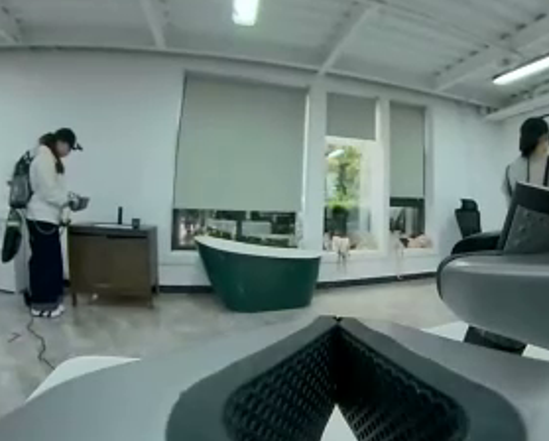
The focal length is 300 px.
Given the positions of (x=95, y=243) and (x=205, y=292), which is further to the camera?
(x=205, y=292)

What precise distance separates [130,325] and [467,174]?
481.9 centimetres

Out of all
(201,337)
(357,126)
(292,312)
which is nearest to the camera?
(201,337)

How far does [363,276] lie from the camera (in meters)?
3.83

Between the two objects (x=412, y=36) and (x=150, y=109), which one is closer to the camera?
(x=412, y=36)

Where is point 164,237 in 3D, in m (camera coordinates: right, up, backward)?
(-1.280, -0.209, -3.483)

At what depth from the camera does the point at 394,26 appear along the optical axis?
8.305 feet

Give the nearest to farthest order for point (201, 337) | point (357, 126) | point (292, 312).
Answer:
point (201, 337)
point (292, 312)
point (357, 126)

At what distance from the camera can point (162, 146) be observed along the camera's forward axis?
11.147 ft

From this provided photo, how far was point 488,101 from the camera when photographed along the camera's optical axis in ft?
12.12

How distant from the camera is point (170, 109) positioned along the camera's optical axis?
11.055ft

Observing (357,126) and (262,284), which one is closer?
(262,284)

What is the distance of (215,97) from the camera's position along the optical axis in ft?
11.49

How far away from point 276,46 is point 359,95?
4.415 ft

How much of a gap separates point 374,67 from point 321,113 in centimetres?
95.2

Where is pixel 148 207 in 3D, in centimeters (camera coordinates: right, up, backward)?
(-145.8, 12.3, -342.4)

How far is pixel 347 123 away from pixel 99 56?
10.770ft

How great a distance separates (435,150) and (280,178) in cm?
238.2

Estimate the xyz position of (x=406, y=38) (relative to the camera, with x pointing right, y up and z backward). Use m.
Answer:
(1.428, 2.036, -2.707)

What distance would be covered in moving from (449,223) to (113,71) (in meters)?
5.04

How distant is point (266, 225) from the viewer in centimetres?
381.9

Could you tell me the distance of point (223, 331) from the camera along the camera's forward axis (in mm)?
2537

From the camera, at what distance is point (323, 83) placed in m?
3.65
